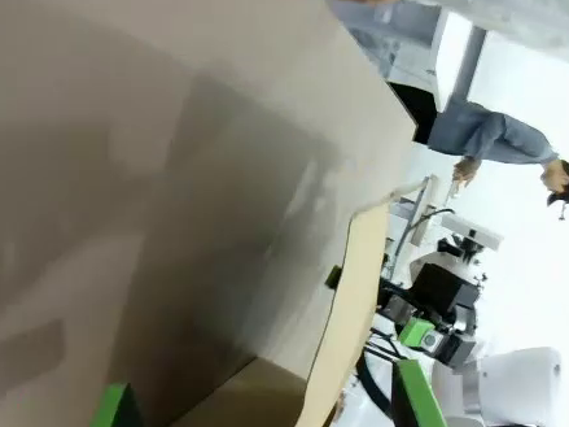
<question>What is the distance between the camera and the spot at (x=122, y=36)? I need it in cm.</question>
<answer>12.7 cm.</answer>
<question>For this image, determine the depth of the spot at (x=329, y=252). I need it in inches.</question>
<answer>20.9 in.</answer>
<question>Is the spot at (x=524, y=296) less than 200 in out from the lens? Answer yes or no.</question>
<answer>Yes.</answer>
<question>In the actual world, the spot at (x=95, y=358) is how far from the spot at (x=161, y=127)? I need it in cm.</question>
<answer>9.6 cm.</answer>
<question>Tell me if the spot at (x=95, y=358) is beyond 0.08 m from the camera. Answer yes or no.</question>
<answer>Yes.</answer>
